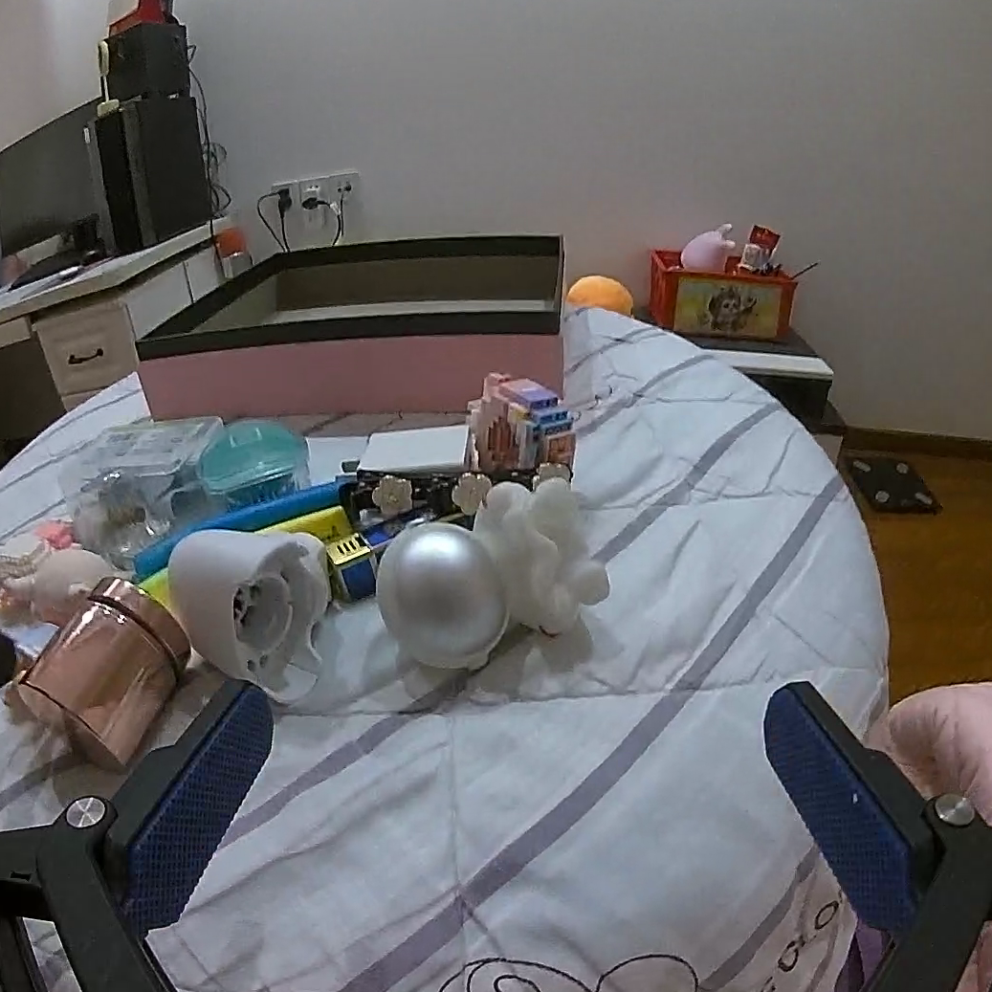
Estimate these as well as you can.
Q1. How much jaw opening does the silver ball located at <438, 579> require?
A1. 3.9 cm

